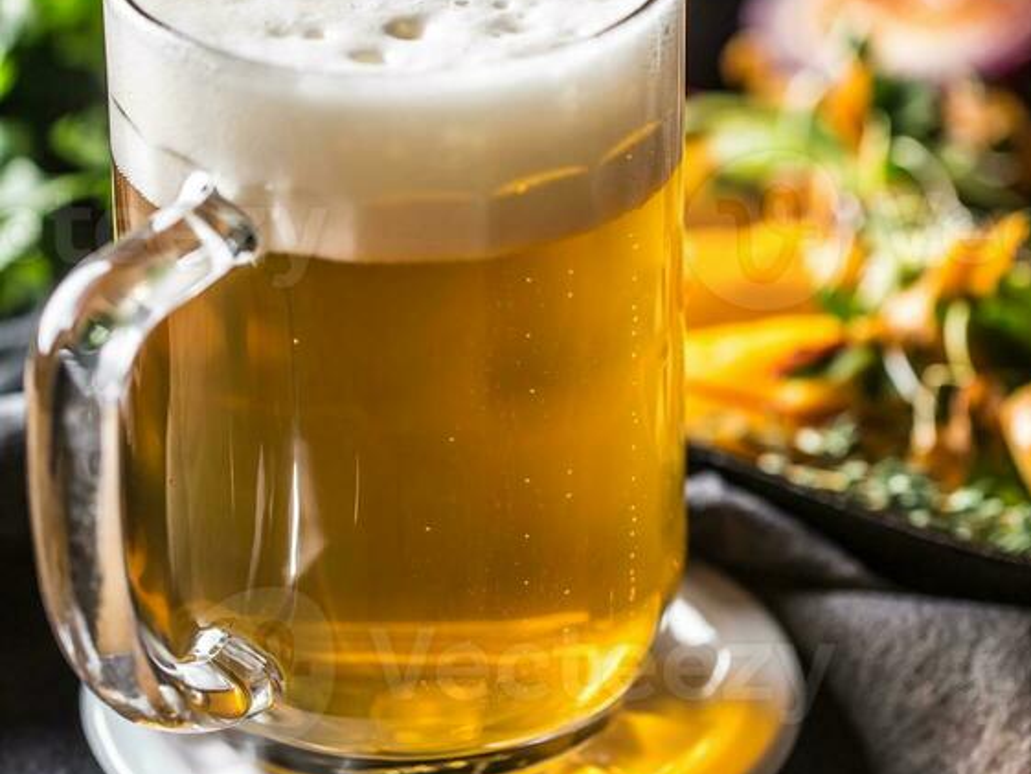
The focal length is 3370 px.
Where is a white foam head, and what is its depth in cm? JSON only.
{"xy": [397, 48], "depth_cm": 47.6}
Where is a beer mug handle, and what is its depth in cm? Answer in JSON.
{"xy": [92, 467], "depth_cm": 46.6}
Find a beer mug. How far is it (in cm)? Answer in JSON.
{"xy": [373, 318], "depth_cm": 47.7}
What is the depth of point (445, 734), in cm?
50.7
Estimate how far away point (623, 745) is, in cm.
53.4
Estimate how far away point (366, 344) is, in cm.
47.9
